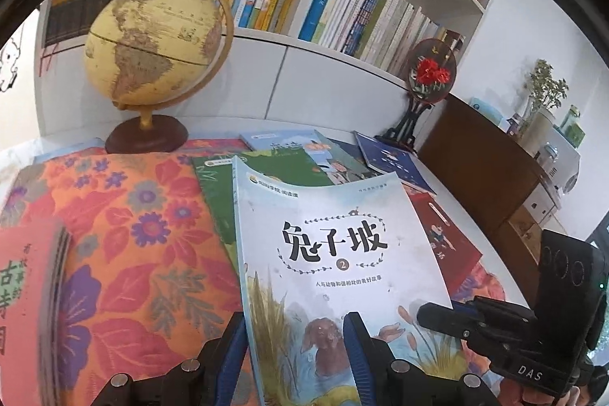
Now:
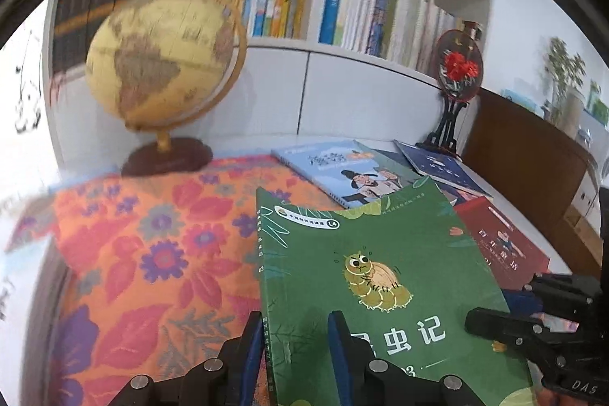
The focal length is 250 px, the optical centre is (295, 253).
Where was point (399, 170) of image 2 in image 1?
[350, 163]
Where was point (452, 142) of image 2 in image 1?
[411, 138]
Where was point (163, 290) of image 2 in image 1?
[151, 253]
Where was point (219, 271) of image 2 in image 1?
[194, 239]
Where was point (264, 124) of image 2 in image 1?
[236, 108]
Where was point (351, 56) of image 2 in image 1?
[327, 54]
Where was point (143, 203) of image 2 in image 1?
[130, 178]
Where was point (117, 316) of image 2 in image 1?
[116, 273]
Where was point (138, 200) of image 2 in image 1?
[125, 176]
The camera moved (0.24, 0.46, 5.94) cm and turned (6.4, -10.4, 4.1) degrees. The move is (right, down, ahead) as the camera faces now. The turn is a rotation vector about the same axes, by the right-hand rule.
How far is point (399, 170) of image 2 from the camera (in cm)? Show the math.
In image 1: (350, 163)
Lens distortion: too large to triangulate
Estimated depth: about 33.0 cm
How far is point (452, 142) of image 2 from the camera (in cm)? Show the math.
In image 1: (411, 138)
Lens distortion: too large to triangulate
Estimated depth: about 54.0 cm
